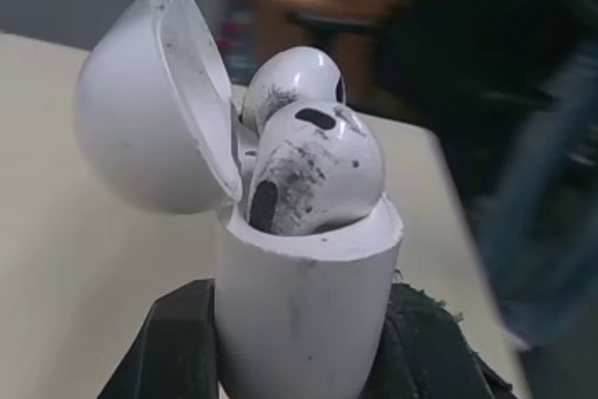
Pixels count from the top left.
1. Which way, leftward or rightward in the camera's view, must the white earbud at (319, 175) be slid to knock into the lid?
leftward
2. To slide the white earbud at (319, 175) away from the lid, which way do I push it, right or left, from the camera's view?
right
